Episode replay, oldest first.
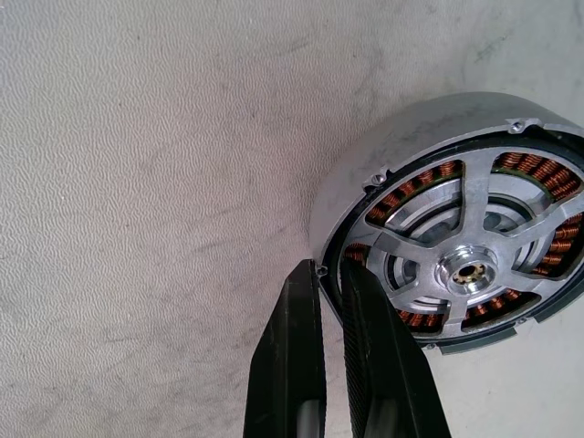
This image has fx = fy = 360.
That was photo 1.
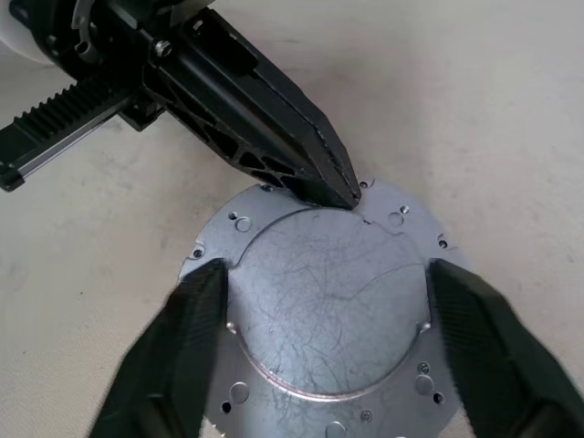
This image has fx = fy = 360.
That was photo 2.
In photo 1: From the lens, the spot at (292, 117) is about one hundred two millimetres away.
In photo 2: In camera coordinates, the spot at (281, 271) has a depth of one hundred one millimetres.
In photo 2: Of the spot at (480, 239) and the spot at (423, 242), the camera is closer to the spot at (423, 242).
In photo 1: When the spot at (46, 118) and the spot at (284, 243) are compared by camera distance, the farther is the spot at (284, 243).
